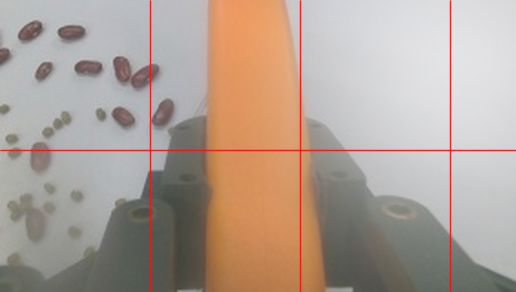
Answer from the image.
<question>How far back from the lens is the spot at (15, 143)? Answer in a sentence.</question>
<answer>The spot at (15, 143) sits 17.6 cm from the camera.</answer>
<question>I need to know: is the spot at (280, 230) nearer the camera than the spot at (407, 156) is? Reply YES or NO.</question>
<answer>YES</answer>
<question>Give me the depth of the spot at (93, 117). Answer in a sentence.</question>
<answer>In camera coordinates, the spot at (93, 117) has a depth of 18.4 cm.</answer>
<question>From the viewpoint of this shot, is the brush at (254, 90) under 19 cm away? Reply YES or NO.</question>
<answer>YES</answer>
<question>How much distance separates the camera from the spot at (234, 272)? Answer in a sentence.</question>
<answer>The spot at (234, 272) has a depth from the camera of 7.2 cm.</answer>
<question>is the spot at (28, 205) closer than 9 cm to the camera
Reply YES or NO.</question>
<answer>NO</answer>
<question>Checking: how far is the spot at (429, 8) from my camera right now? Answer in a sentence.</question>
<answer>Along the camera's viewing axis, the spot at (429, 8) is 22.2 cm out.</answer>
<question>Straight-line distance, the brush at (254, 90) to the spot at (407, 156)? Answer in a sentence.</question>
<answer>The distance from the brush at (254, 90) to the spot at (407, 156) is 11.5 cm.</answer>
